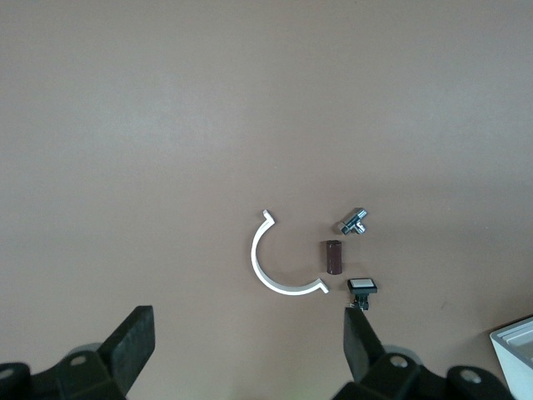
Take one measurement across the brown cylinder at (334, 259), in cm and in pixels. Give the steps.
Actual span ≈ 6.6 cm
Opposite edges: (334, 240), (334, 274)
Span in the image = 274 - 240 = 34 px
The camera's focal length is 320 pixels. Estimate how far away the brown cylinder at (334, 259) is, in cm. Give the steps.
Depth = focal length * actual span / span in the image = 320 * 6.6 / 34 = 62.1 cm
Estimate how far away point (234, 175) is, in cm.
61.1
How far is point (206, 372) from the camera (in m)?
0.68
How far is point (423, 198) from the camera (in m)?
0.61
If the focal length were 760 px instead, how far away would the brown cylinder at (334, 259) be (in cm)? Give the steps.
Depth = focal length * actual span / span in the image = 760 * 6.6 / 34 = 147.5 cm
